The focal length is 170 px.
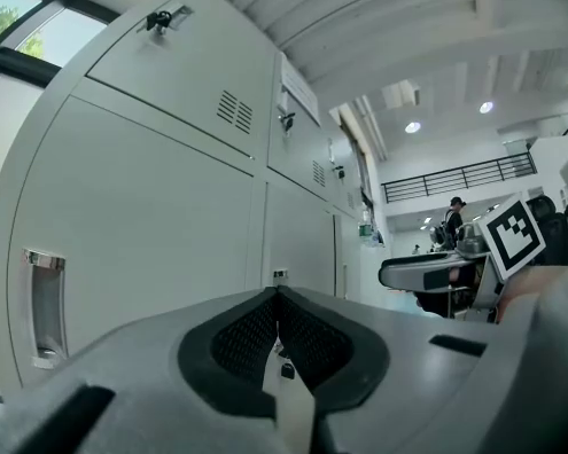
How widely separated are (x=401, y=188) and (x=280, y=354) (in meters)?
6.499

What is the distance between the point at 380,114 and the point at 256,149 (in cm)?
565.7

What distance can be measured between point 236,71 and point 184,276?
36.0 cm

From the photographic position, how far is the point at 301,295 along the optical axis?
103 mm

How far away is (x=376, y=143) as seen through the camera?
5.162 metres

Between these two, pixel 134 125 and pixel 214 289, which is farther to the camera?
pixel 214 289

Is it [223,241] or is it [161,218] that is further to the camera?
[223,241]

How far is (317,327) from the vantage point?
7.7cm

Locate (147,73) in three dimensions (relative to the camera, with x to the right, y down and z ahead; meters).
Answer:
(-0.167, -0.183, 0.125)

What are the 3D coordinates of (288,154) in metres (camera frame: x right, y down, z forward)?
(0.012, -0.158, 0.355)

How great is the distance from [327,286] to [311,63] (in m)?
1.835

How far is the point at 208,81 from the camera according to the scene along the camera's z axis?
0.646ft

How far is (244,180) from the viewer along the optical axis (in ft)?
0.820

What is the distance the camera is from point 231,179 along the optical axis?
23.0 centimetres

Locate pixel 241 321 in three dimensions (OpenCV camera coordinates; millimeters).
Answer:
(-19, 45, 77)

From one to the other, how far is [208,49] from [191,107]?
0.147 m

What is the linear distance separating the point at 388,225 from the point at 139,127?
6509mm

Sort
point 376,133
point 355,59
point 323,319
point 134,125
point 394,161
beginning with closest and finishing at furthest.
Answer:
point 323,319 → point 134,125 → point 355,59 → point 376,133 → point 394,161

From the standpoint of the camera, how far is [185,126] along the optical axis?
0.570 feet

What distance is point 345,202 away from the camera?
2.103 feet

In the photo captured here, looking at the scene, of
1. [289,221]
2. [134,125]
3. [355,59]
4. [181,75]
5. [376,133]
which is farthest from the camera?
[376,133]

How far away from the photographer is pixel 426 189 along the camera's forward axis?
4.696 metres

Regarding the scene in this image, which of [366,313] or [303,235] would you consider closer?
[366,313]
